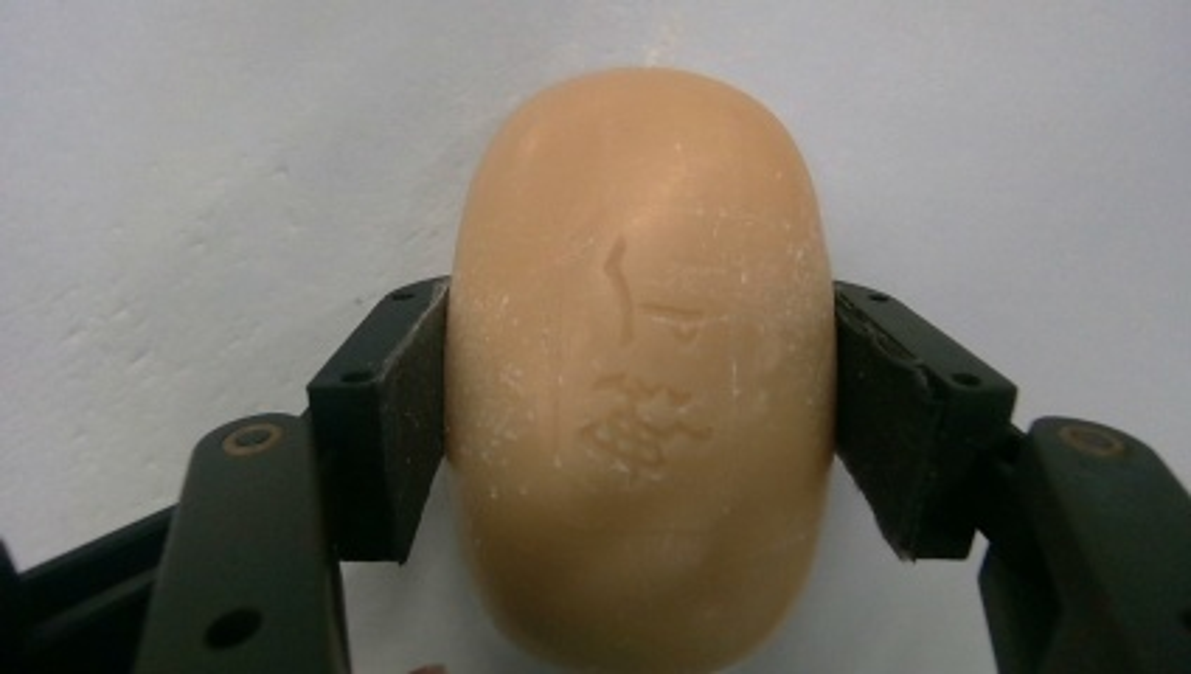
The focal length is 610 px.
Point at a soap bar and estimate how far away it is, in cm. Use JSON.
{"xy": [641, 324], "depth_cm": 7.5}
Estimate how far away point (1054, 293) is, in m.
0.114
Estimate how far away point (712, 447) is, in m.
0.075
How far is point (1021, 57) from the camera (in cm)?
11.7
